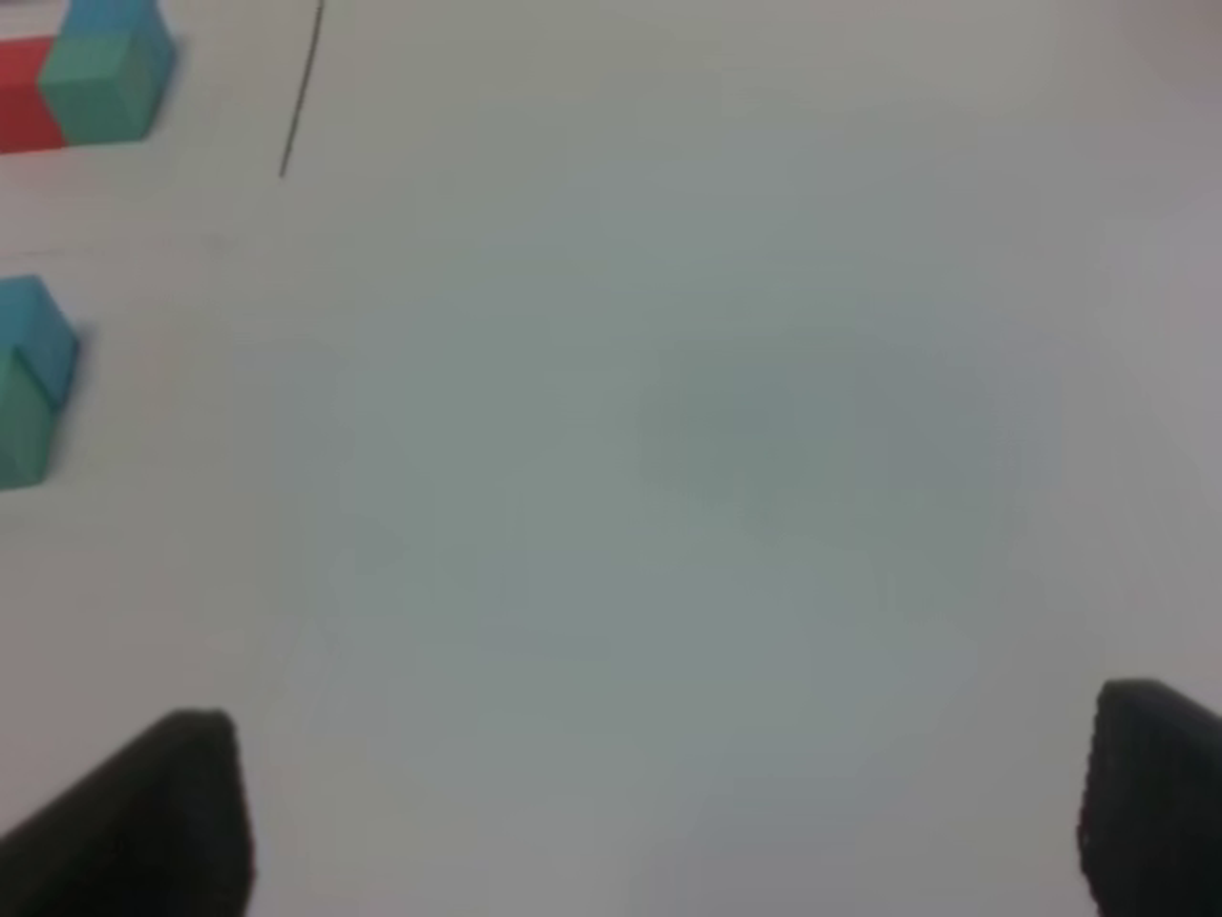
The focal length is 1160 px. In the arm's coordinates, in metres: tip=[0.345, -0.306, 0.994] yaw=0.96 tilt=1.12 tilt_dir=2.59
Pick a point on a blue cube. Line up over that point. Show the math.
Blue cube: at (35, 333)
Going straight down, the gripper lands: below the picture
Gap right in the picture ~ -0.244 m
Gap up in the picture ~ 0.289 m
Picture right, in the arm's axes = (cos(yaw), sin(yaw)) = (cos(0.96), sin(0.96)) = (0.574, 0.819)
Picture up, in the arm's axes = (-sin(yaw), cos(yaw)) = (-0.819, 0.574)
Move = gap right * picture right + gap up * picture up = -0.244 * (0.574, 0.819) + 0.289 * (-0.819, 0.574) = (-0.377, -0.034) m
Goal = tip + move = (0.345, -0.306) + (-0.377, -0.034) = (-0.032, -0.340) m
Distance to move = sqrt((-0.377)**2 + (-0.034)**2) = 0.379 m
Lined up before the move (within 0.02 m)? 0.379 >= 0.02, so no
